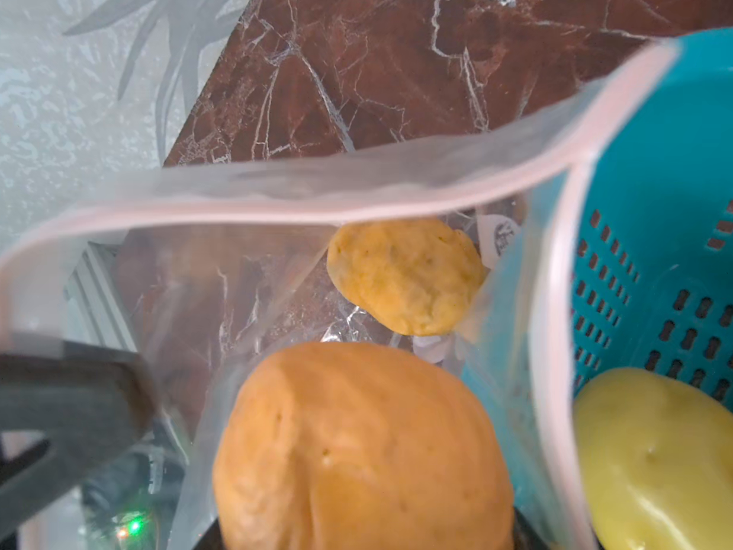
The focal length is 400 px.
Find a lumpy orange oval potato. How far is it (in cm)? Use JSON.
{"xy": [362, 480], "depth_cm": 6.7}
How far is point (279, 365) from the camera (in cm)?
7.8
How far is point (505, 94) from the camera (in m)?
0.260
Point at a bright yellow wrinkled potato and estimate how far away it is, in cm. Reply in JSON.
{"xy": [701, 523], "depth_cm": 13.6}
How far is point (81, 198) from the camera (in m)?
0.511
